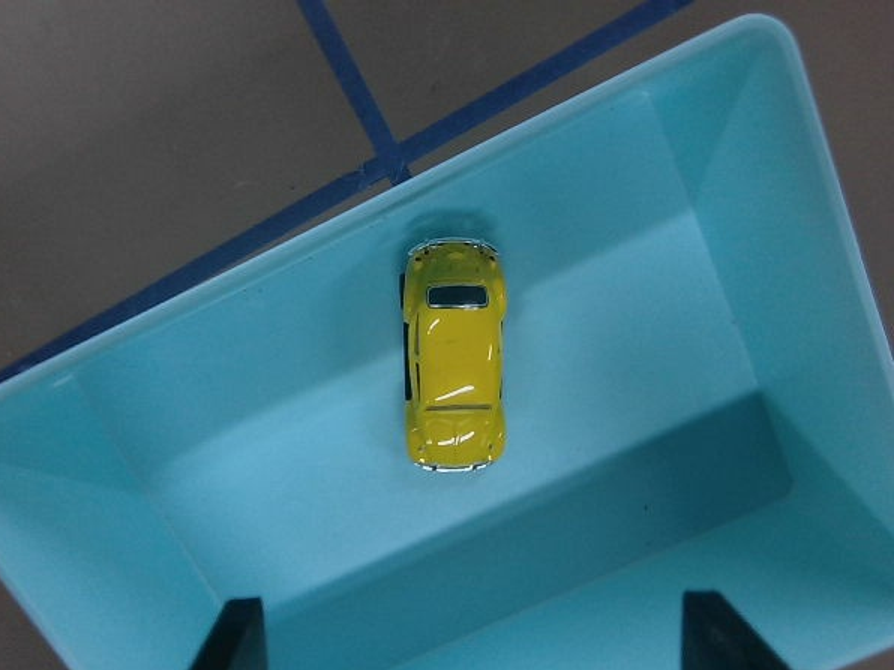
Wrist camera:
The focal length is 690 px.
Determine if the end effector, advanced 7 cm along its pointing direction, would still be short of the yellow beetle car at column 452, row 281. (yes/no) Yes
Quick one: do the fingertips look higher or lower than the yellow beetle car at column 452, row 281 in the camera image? Lower
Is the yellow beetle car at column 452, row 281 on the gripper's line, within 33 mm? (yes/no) No
